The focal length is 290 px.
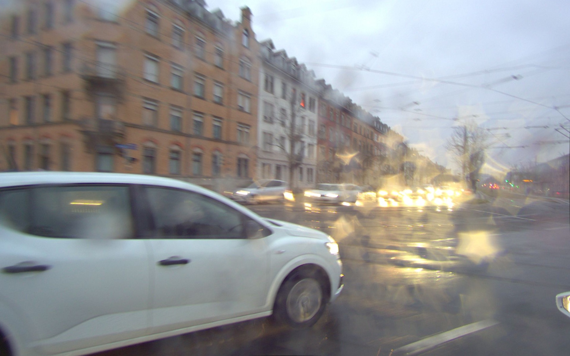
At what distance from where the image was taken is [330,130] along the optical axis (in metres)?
51.8

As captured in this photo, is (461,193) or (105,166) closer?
(105,166)

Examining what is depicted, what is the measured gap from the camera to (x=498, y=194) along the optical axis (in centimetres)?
2585

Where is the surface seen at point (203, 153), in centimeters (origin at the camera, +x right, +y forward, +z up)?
(-782, 2736, 244)

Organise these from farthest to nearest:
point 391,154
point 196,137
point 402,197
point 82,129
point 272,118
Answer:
point 391,154, point 272,118, point 402,197, point 196,137, point 82,129

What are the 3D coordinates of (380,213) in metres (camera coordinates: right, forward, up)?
(4.20, 13.23, -1.46)

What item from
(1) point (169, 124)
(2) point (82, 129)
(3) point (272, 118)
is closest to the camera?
(2) point (82, 129)

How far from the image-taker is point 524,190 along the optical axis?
56.3 m

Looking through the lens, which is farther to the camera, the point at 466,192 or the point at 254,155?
the point at 254,155

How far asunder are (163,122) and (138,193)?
23611 millimetres

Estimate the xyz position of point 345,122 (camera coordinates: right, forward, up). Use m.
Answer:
(11.64, 58.16, 10.98)

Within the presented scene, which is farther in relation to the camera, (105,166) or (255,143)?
(255,143)

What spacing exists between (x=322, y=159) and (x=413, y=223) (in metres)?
38.8

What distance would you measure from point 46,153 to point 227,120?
1493 centimetres

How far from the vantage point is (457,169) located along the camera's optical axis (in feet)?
90.6

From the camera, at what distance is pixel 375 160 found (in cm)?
7565

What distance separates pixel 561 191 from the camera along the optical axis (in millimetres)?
27161

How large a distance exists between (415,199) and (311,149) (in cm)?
1666

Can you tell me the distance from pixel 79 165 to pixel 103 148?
1862 millimetres

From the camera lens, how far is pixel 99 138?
2064 cm

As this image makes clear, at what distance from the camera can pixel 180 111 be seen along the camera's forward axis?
2521 cm

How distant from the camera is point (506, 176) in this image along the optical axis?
25498 mm

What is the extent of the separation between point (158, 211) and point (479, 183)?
3062 cm
